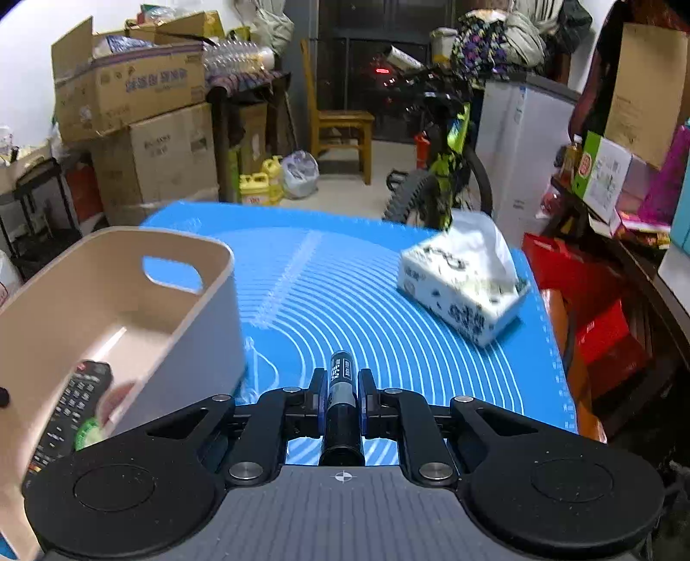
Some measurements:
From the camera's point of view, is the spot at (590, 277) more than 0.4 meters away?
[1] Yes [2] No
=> 1
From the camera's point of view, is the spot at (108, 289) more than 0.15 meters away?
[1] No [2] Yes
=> 2
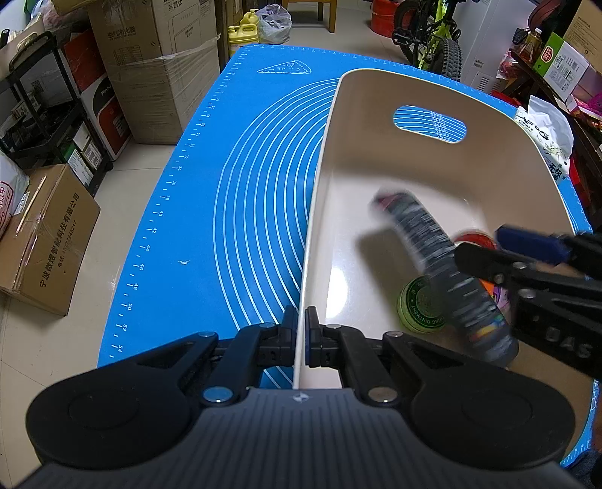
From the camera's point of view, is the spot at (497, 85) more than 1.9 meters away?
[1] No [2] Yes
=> 1
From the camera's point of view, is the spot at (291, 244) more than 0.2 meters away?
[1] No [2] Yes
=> 2
